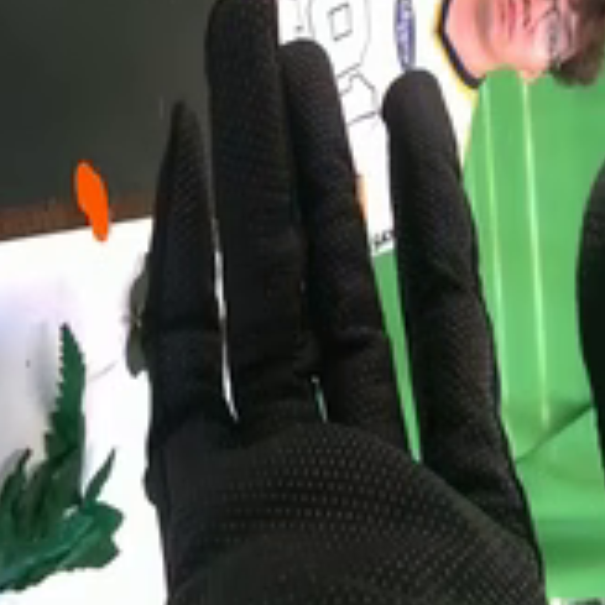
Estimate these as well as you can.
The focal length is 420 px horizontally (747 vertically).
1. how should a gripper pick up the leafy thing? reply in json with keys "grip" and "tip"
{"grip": "light pinch", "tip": "hold it near the base where the leaves meet and don't crush the leaves"}
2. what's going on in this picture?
a hand in a black dotted glove is held up close to the camera, with a green leafy sprig on a white surface, a small orange piece and a bright green area around it.
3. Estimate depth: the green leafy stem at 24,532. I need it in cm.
14.6
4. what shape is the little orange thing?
a small, elongated blob
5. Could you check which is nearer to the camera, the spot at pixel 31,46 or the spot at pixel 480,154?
spot at pixel 31,46
